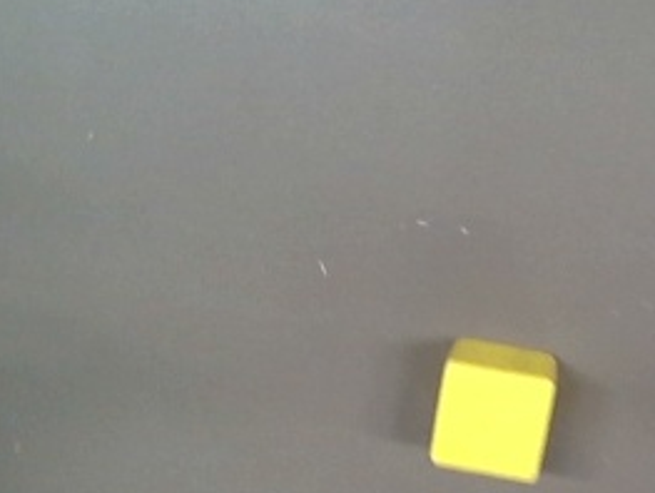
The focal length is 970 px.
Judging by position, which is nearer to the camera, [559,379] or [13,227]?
[559,379]

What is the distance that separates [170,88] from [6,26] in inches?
3.31

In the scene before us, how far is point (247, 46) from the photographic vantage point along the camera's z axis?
0.48 meters

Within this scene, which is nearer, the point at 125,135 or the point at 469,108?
the point at 469,108

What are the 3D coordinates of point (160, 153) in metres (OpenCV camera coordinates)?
(-0.079, -0.044, 0.496)

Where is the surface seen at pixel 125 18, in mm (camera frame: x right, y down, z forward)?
(-92, -106, 490)

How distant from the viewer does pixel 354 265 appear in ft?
1.58

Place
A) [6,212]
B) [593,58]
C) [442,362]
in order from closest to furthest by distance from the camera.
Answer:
[593,58]
[442,362]
[6,212]

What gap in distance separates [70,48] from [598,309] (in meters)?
0.28

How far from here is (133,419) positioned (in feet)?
1.71

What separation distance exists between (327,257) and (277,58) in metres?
0.10

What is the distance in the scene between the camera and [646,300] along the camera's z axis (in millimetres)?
449

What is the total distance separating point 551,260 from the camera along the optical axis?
1.501 ft

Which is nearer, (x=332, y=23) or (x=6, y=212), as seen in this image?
(x=332, y=23)

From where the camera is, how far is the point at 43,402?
0.53m

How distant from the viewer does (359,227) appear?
18.79 inches

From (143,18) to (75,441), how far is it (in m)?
0.22

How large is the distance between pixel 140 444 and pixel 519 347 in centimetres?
20.5

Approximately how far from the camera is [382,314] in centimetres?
48.1

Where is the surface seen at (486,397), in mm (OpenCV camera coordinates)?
(71, 68, 426)

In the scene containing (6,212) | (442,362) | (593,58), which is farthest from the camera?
(6,212)

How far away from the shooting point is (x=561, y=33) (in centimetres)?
44.2

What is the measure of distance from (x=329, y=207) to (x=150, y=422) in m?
0.15
